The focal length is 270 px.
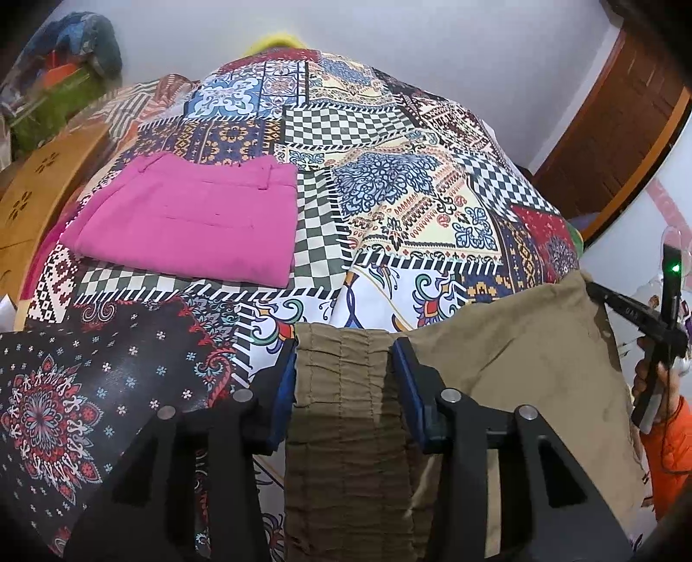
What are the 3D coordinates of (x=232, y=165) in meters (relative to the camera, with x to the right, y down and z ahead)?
(-0.135, -0.134, 0.271)

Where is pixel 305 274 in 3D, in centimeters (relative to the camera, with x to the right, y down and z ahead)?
(-3.3, -0.4, 21.5)

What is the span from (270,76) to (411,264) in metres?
0.440

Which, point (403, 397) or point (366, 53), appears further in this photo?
point (366, 53)

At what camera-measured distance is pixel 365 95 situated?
1.351 feet

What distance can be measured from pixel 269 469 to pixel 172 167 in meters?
0.296

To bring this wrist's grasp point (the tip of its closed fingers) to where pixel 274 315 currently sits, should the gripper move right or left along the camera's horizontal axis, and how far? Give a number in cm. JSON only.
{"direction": "left", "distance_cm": 4.9}

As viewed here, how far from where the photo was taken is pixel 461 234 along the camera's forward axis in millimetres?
223

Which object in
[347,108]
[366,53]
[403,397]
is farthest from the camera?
[366,53]

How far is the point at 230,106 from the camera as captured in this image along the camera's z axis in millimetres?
328

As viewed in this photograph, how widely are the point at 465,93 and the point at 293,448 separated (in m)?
1.784

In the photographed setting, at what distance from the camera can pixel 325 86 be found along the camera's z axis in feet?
1.245

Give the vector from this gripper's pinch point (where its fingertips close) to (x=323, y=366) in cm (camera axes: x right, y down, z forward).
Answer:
(-1.0, 0.2, -2.3)

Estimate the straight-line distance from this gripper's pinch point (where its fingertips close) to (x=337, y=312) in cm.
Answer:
3.7

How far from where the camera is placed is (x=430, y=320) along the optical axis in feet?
0.618

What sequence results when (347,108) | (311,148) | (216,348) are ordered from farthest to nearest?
(347,108), (311,148), (216,348)

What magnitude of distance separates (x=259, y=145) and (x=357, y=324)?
0.932ft

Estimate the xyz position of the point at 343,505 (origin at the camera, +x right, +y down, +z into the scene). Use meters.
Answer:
(-0.001, 0.091, 0.078)

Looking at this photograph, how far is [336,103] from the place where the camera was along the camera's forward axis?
15.04 inches

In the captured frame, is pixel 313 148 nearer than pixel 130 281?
No

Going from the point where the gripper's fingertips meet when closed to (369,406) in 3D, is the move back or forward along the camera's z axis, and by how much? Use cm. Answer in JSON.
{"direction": "back", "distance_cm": 3.0}

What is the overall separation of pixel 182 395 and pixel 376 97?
526mm

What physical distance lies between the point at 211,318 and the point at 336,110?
0.377m

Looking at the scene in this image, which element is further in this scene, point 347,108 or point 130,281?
point 347,108

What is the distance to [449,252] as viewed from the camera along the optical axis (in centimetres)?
21.2

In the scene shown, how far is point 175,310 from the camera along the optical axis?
15.4cm

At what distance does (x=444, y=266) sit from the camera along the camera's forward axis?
0.208 metres
